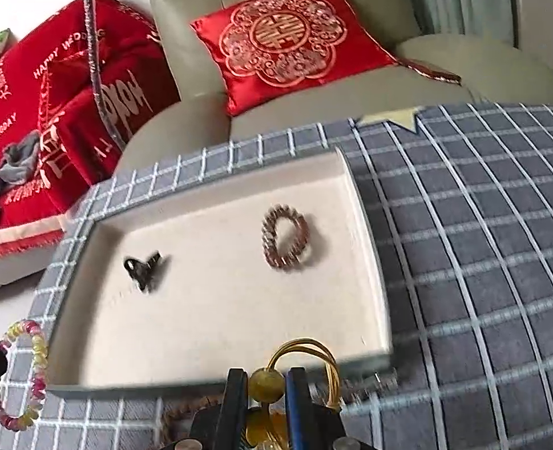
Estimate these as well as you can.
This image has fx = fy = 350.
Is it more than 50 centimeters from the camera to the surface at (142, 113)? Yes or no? yes
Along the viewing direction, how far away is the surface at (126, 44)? 120.6 centimeters
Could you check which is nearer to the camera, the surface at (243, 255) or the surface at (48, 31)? the surface at (243, 255)
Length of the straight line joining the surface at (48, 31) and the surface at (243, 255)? 155.8 centimeters
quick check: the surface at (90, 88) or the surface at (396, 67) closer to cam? the surface at (396, 67)
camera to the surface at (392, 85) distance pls 64.5 centimeters
